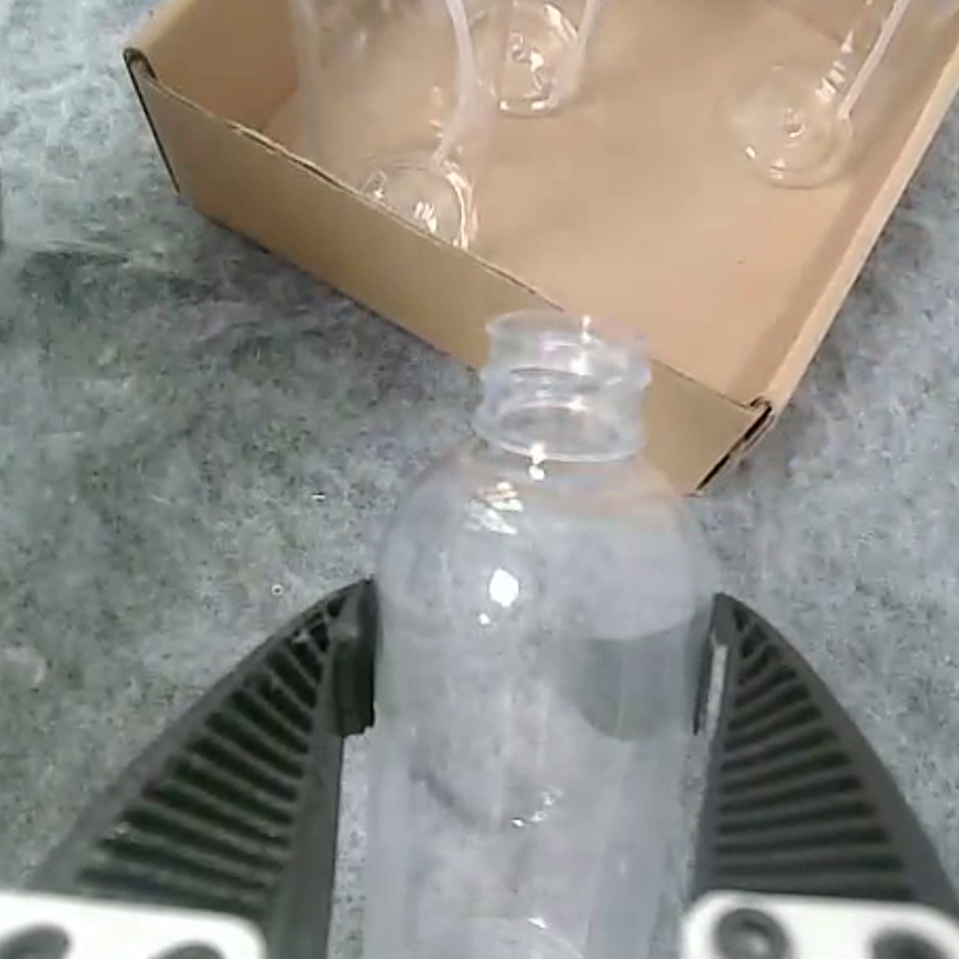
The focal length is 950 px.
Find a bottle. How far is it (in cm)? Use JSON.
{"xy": [540, 580], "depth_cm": 12.3}
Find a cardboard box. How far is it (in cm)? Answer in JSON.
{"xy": [624, 211], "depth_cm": 26.0}
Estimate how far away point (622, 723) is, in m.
0.128
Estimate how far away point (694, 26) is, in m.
0.282
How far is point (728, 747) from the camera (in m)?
0.104
